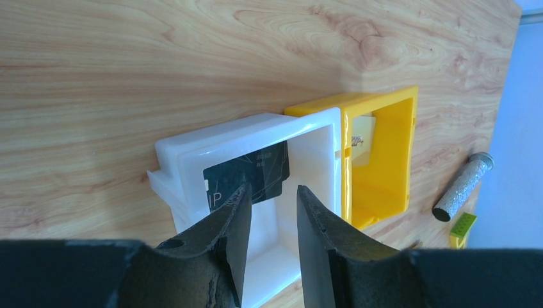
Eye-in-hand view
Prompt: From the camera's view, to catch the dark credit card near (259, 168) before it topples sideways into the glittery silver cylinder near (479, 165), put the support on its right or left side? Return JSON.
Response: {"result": "right"}

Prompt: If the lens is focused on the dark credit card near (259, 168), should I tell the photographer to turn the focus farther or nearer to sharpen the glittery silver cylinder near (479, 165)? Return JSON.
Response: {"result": "farther"}

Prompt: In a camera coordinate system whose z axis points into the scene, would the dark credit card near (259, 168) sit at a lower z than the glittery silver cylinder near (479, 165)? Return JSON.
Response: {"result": "yes"}

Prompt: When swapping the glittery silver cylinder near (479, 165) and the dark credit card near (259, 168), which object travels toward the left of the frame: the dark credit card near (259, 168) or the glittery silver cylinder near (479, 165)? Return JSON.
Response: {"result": "the glittery silver cylinder"}

